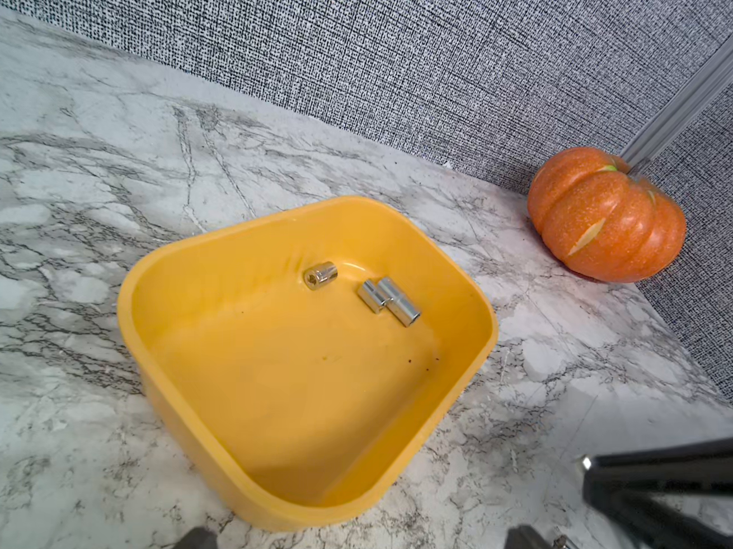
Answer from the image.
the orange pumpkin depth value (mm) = 478
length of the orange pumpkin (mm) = 206
